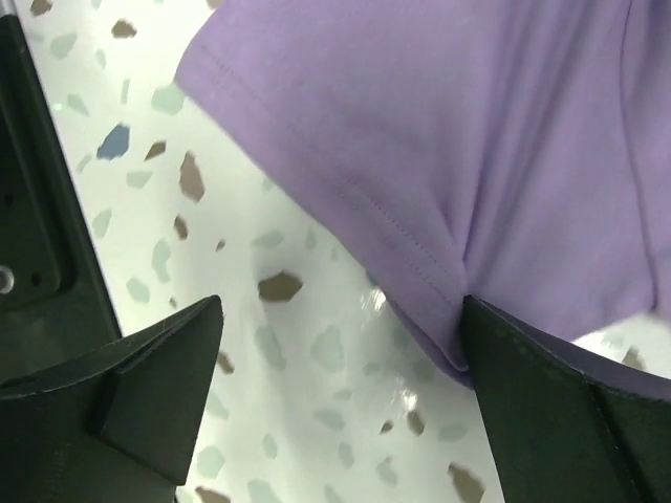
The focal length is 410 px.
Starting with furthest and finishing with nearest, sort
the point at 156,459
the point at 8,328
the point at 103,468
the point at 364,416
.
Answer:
1. the point at 8,328
2. the point at 364,416
3. the point at 156,459
4. the point at 103,468

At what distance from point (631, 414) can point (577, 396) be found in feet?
0.048

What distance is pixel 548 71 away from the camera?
136mm

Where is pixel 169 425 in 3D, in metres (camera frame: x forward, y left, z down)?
(0.105, 0.045, 0.043)

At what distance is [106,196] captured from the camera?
0.634 ft

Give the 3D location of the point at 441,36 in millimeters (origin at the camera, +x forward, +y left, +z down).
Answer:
(144, -34, -78)

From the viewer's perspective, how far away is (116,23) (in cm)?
18.0

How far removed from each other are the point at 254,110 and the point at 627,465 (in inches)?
6.32

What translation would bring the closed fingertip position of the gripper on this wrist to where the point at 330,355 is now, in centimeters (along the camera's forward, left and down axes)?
(2.2, 0.4, 2.3)

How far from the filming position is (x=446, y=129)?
148 millimetres

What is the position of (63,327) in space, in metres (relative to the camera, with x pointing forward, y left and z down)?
(0.208, 0.143, 0.035)

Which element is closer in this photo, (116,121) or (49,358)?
(116,121)

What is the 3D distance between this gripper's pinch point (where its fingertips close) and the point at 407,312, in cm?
2.8

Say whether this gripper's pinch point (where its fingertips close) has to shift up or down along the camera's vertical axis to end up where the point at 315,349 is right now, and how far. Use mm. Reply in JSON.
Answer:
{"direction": "down", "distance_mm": 20}

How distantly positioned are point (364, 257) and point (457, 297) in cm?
3.8

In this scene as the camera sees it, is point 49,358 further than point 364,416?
Yes

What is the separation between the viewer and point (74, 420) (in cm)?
6.8

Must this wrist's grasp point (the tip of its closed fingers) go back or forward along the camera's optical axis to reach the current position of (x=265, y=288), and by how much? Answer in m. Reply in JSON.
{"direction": "forward", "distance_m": 0.026}

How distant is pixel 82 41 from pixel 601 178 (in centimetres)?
22.3

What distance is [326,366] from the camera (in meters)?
0.172

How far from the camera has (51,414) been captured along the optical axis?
0.063 meters

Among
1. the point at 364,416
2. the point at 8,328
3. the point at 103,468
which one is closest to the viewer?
the point at 103,468

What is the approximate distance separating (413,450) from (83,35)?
0.233 m

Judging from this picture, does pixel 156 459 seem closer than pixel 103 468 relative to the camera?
No

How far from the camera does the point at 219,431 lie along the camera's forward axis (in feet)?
0.630

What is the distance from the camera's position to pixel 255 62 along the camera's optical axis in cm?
16.4
